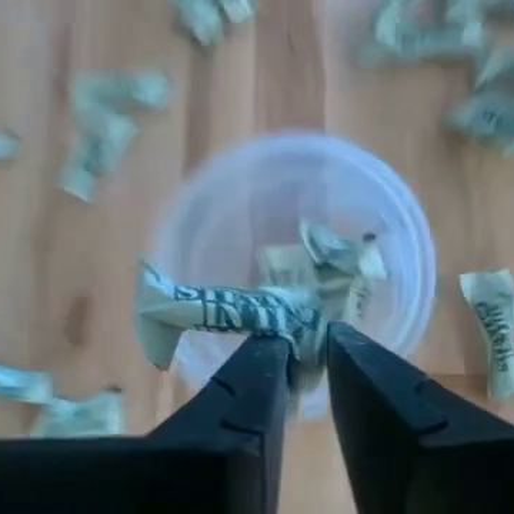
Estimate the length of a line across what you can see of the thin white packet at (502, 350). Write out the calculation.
Physical size ~ 5.9 cm
Edges: (485, 272), (512, 395)
Size in the image = sqrt((512 - 485)**2 + (395 - 272)**2) = 126 px
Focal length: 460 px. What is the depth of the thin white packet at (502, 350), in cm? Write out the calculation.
Distance from the camera = focal length * physical size / size in the image = 460 * 5.9 / 126 = 21.5 cm
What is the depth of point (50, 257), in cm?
29.4
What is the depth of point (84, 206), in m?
0.296
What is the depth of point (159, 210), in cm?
28.4
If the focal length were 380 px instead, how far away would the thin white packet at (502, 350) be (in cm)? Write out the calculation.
Distance from the camera = focal length * physical size / size in the image = 380 * 5.9 / 126 = 17.8 cm
